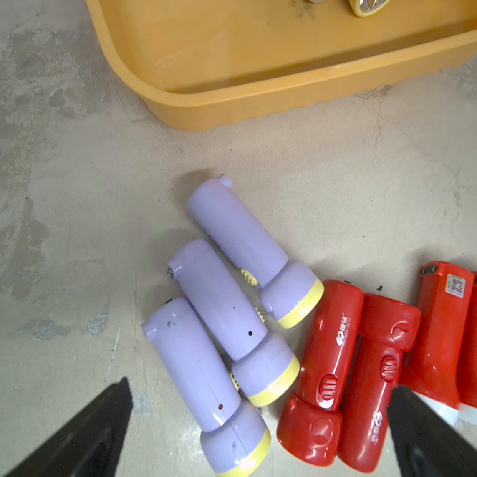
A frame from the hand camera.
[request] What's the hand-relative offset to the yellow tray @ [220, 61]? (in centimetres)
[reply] 3.8 centimeters left, 11.1 centimeters up, 23.1 centimeters forward
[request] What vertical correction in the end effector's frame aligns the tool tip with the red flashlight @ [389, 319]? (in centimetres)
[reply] 5.4 centimeters down
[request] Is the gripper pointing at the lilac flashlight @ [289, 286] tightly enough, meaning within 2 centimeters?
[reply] no
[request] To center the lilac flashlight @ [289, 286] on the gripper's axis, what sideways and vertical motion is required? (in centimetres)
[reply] 1.9 centimeters right, 2.9 centimeters down
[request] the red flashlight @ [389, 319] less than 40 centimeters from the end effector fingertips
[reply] yes
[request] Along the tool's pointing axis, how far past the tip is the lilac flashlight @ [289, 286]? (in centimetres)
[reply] roughly 10.6 centimeters
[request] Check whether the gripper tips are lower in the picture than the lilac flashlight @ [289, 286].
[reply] yes
